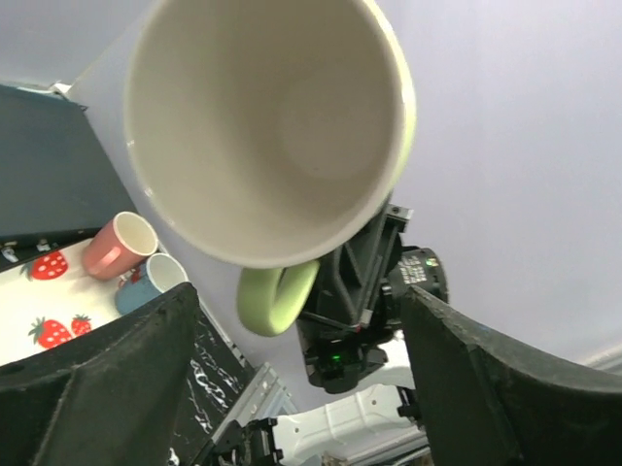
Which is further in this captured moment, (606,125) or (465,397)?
(606,125)

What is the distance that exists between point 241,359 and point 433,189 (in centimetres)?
53.7

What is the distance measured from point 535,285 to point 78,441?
794 mm

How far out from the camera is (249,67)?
0.483 ft

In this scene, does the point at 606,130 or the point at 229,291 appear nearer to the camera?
the point at 606,130

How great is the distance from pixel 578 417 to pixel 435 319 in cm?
5.7

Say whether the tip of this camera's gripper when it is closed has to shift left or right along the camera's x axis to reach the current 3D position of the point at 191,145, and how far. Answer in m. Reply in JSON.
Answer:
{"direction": "left", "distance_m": 0.037}

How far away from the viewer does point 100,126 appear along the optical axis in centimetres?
91.4

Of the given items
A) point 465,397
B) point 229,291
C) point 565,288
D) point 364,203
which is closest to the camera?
point 465,397

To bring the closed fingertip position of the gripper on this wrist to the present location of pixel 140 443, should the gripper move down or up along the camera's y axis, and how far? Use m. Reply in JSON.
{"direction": "down", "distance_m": 0.031}

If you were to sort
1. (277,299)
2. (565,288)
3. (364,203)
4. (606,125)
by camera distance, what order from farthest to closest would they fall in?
(565,288) → (606,125) → (277,299) → (364,203)

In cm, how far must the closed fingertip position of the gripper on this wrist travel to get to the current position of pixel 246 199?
3.7

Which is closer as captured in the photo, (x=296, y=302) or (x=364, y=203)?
(x=364, y=203)

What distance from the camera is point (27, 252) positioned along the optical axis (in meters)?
0.61

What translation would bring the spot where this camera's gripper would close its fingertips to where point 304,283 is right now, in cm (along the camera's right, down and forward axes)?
(0.2, 0.1, 2.1)

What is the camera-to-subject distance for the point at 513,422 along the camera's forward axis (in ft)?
0.23

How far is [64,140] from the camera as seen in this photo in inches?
29.20

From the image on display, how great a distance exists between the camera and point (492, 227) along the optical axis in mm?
731

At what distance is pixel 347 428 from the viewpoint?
1.872ft

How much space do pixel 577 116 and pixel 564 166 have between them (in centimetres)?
7.9

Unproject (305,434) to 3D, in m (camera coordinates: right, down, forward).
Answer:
(-0.008, 0.288, 0.594)

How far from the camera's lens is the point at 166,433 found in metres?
0.12

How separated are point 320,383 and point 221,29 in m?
0.31

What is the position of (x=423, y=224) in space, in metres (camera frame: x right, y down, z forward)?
(0.202, -0.015, 0.760)

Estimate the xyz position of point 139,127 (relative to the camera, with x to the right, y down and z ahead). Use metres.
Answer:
(-0.054, -0.033, 0.131)

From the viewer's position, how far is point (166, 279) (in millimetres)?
698

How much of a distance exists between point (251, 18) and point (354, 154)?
0.06 meters
